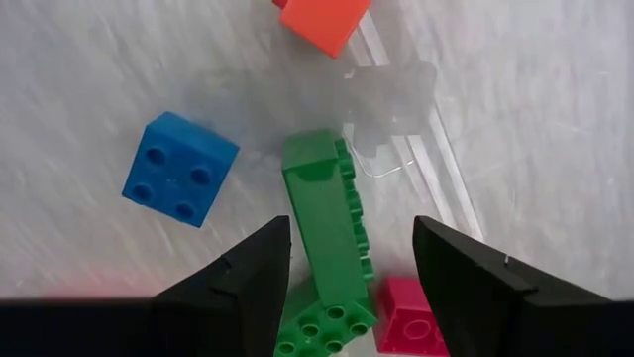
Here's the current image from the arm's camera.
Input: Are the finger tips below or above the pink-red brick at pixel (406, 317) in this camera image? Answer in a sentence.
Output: In the camera image, the finger tips are above the pink-red brick at pixel (406, 317).
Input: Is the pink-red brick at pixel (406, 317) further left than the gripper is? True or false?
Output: False
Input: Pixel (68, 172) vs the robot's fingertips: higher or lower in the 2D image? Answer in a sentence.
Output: Pixel (68, 172) is higher in the 2D image.
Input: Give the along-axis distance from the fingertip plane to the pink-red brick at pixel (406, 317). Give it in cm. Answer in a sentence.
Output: The remaining forward travel before the fingers are even with the pink-red brick at pixel (406, 317) is 2.3 cm.
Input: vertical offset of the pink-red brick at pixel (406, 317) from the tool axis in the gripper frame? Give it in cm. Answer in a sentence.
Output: The up/down offset of the pink-red brick at pixel (406, 317) from the tool axis, in the gripper frame, is 5.9 cm down.
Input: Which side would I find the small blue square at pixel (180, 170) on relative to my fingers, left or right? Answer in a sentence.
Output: The lateral correction needed for the small blue square at pixel (180, 170) is to the left.
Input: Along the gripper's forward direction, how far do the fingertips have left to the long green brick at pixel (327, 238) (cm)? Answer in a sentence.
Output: The fingertips would come level with the long green brick at pixel (327, 238) after a forward move of 0.8 cm.
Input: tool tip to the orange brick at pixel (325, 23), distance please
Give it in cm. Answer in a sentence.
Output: Distance from the claw tips to the orange brick at pixel (325, 23) is estimated at 6.6 cm.
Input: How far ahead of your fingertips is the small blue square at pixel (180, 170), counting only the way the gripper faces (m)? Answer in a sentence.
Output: Measured along the approach axis, the fingertips are short of the small blue square at pixel (180, 170) by 0.017 m.
